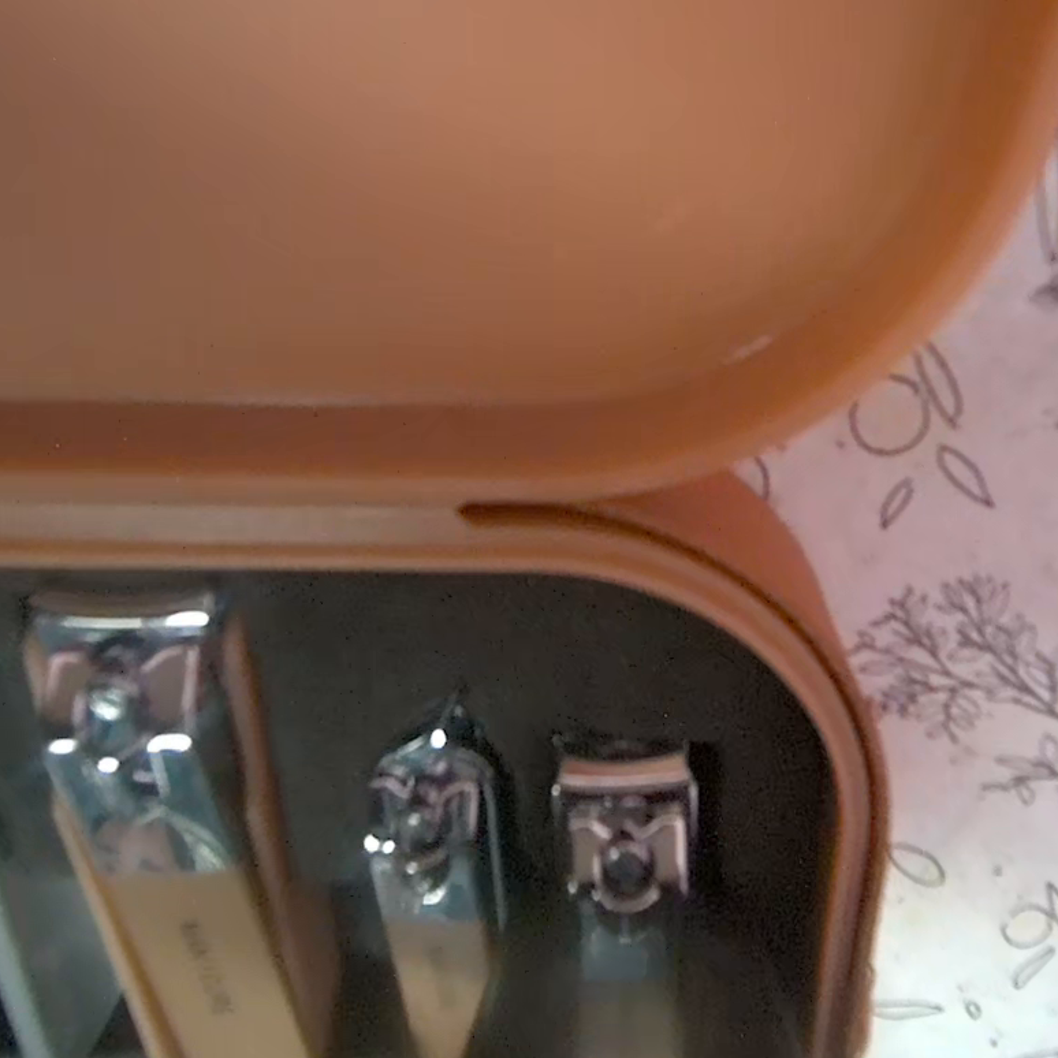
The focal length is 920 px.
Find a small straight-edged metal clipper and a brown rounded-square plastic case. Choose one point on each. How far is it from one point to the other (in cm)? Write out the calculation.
Small straight-edged metal clipper: pixel (436, 789), depth ≈ 8.4 cm
Brown rounded-square plastic case: pixel (126, 99), depth ≈ 7.1 cm
Offset in the image plane ≈ 5.8 cm
Depth offset = 8.4 - 7.1 = 1.3 cm
Total distance = sqrt(offset in the image plane^2 + depth offset^2) = sqrt(5.8^2 + 1.3^2) = 5.9 cm
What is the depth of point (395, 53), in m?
0.070
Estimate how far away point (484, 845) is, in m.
0.087
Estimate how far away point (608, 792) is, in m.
0.083
